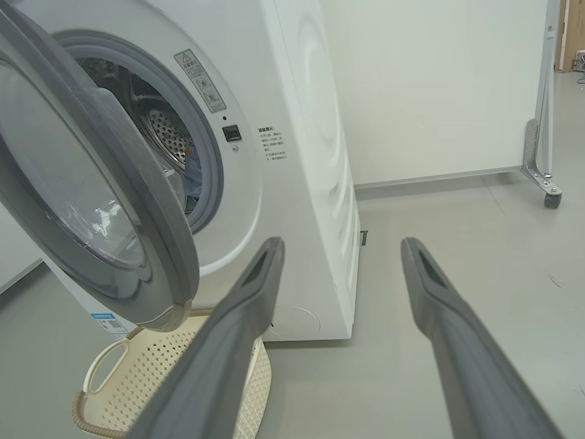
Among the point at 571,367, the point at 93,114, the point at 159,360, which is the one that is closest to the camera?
the point at 93,114

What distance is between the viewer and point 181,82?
0.413 m

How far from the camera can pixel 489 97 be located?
0.830 meters

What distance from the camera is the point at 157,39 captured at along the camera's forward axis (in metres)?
0.392

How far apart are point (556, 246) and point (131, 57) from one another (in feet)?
2.963

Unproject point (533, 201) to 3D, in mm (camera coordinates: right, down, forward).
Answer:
(721, -58, 819)

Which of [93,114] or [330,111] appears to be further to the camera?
[330,111]

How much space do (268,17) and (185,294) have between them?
0.313 m

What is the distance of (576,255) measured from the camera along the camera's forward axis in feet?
1.965

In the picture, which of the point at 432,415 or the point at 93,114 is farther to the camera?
the point at 432,415

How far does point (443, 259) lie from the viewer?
0.724m

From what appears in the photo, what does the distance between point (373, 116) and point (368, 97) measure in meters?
0.056

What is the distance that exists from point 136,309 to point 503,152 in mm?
1045

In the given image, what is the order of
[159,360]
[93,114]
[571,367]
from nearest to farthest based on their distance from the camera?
[93,114] < [571,367] < [159,360]

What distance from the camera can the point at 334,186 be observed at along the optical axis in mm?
598

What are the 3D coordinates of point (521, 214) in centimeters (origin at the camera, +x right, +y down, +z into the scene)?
(65.7, -1.8, 78.7)

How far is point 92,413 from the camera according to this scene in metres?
0.471

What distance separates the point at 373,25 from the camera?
825 mm

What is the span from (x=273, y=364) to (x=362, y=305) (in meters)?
0.236

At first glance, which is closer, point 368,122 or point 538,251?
point 538,251

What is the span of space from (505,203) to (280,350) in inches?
31.00

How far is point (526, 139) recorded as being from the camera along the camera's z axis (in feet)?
2.794

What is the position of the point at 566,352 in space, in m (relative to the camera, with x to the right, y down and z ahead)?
(0.468, 0.226, 0.435)
